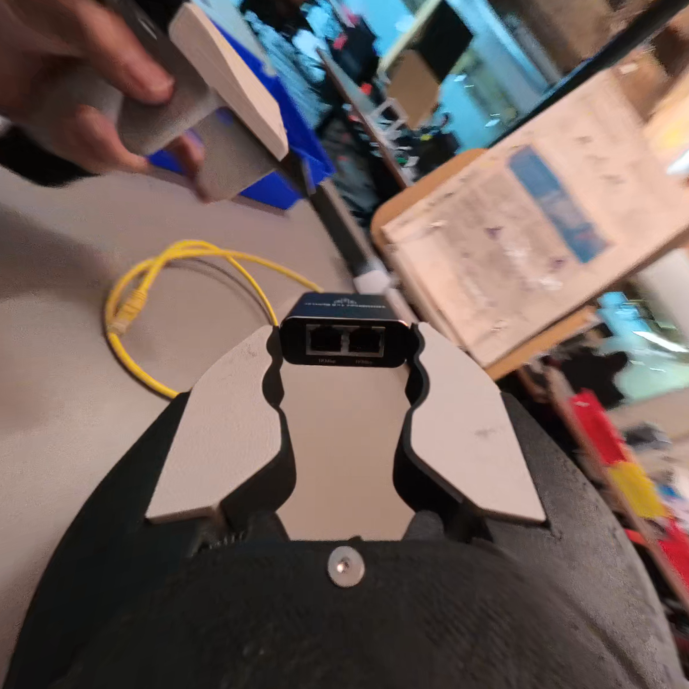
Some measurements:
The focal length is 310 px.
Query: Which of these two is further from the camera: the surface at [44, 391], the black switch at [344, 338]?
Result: surface at [44, 391]
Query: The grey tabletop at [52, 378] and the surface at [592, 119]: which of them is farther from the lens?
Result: surface at [592, 119]
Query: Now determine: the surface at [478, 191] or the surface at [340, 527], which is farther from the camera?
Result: surface at [478, 191]
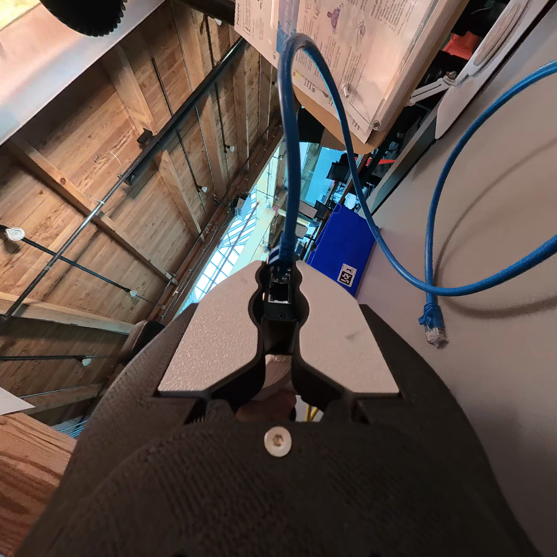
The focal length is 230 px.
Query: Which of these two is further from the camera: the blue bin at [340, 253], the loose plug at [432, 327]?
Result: blue bin
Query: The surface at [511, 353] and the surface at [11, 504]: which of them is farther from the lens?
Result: surface at [11, 504]
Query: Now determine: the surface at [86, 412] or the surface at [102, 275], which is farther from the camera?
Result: surface at [86, 412]
